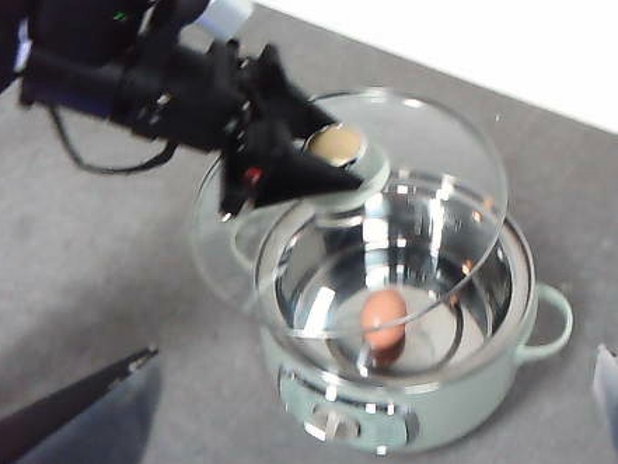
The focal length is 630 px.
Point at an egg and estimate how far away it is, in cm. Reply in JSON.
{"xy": [384, 307], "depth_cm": 56.7}
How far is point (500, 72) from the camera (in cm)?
89.5
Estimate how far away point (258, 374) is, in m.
0.620
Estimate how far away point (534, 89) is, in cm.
88.1
